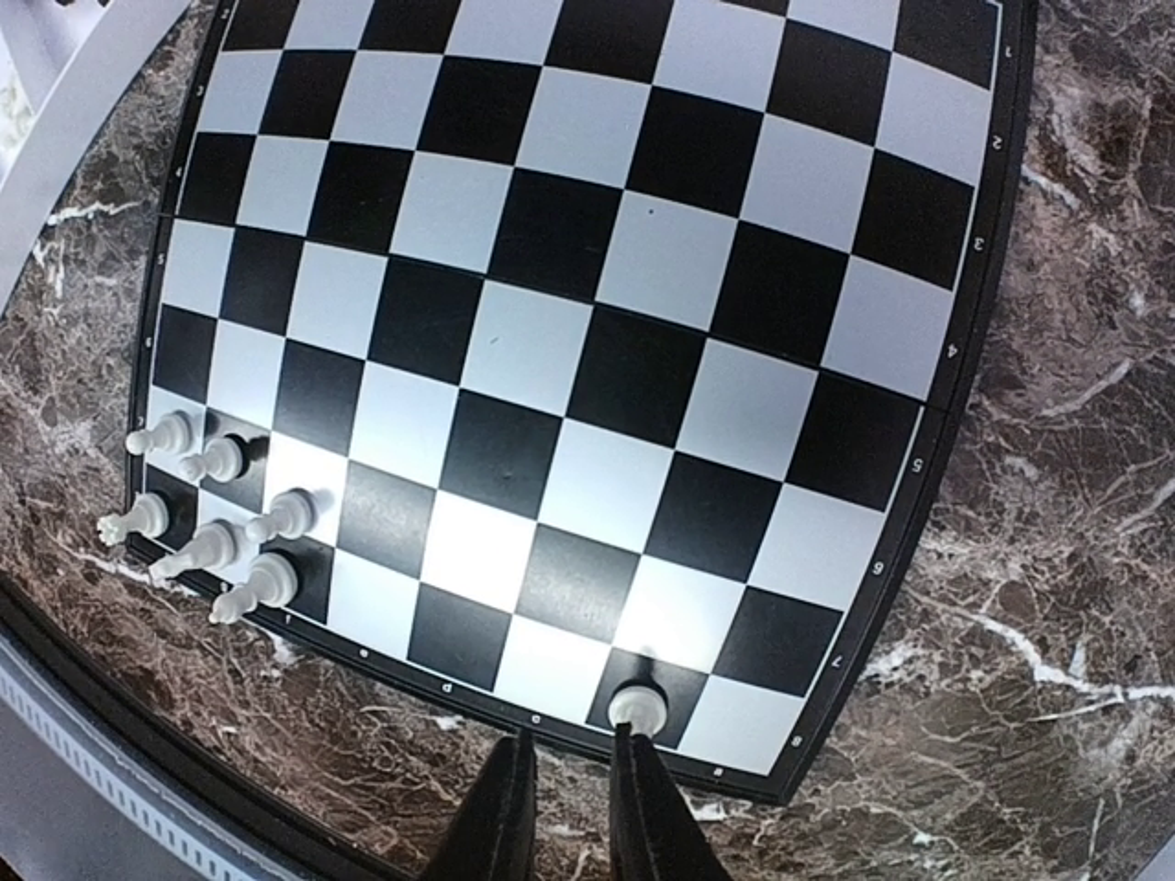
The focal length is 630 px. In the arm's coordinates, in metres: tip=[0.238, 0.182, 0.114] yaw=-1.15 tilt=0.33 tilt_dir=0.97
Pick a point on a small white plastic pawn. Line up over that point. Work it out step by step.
Small white plastic pawn: at (270, 586)
Spot straight below the gripper: (627, 573)
Gap right in the picture ≈ -0.118 m
Gap up in the picture ≈ -0.012 m
Picture right, in the arm's axes = (cos(yaw), sin(yaw)) = (cos(-1.15), sin(-1.15)) = (0.408, -0.913)
Picture up, in the arm's axes = (-sin(yaw), cos(yaw)) = (0.913, 0.408)
Move = gap right × picture right + gap up × picture up = -0.118 × (0.408, -0.913) + (-0.012) × (0.913, 0.408) = (-0.059, 0.103) m
Target = tip + move = (0.238, 0.182) + (-0.059, 0.103) = (0.179, 0.285) m
Distance to move = √((-0.059)² + 0.103²) = 0.119 m
Lined up before the move (within 0.02 m)? 0.119 ≥ 0.02, so no
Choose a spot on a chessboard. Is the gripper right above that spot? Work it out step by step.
Chessboard: at (593, 298)
Spot straight below the gripper: (627, 573)
Gap right in the picture ≈ -0.009 m
Gap up in the picture ≈ 0.077 m
Picture right, in the arm's axes = (cos(yaw), sin(yaw)) = (cos(-1.15), sin(-1.15)) = (0.408, -0.913)
Picture up, in the arm's axes = (-sin(yaw), cos(yaw)) = (0.913, 0.408)
Move = gap right × picture right + gap up × picture up = -0.009 × (0.408, -0.913) + 0.077 × (0.913, 0.408) = (0.067, 0.040) m
Target = tip + move = (0.238, 0.182) + (0.067, 0.040) = (0.305, 0.222) m
Distance to move = √(0.067² + 0.040²) = 0.078 m
Lined up (within 0.02 m)? 0.078 ≥ 0.02, so no
